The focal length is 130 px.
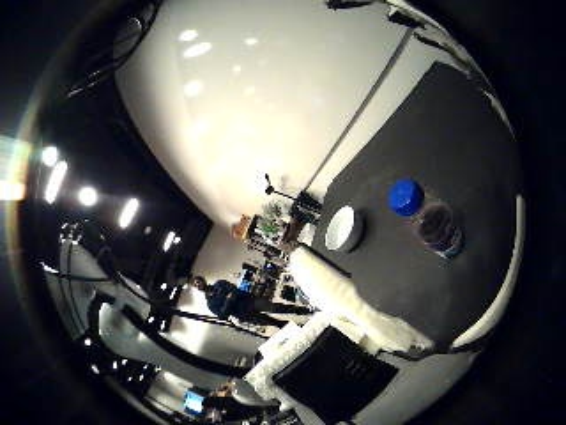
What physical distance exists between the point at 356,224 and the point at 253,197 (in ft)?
5.849

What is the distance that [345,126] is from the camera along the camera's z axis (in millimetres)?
699

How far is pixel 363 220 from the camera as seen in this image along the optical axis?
19.21 inches

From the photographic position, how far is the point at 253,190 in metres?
1.865

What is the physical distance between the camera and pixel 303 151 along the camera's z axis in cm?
100.3

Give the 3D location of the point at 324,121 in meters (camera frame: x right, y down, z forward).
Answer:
(0.249, -0.538, 0.728)

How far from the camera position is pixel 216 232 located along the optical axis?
5.865 m

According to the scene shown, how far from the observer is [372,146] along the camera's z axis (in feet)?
2.083

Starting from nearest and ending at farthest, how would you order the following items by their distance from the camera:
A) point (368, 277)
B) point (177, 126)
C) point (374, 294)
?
point (374, 294), point (368, 277), point (177, 126)

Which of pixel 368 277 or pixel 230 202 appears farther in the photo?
pixel 230 202

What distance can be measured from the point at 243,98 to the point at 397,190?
104.6 cm

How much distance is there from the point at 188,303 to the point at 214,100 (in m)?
6.927

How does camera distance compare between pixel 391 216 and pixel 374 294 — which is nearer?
pixel 374 294

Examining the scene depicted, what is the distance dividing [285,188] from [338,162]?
71.4cm

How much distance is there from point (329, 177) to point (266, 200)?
1.090 metres

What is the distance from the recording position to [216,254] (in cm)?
542.9

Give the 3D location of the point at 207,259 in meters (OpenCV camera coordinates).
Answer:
(-3.308, 2.187, 5.259)

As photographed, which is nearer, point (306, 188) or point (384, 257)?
point (384, 257)

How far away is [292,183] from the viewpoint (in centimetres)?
140.1

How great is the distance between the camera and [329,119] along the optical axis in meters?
0.704

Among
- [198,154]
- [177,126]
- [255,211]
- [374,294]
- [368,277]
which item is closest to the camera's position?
[374,294]

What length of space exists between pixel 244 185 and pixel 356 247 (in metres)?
1.649

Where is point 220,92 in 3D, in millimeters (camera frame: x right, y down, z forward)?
(-464, -847, 738)
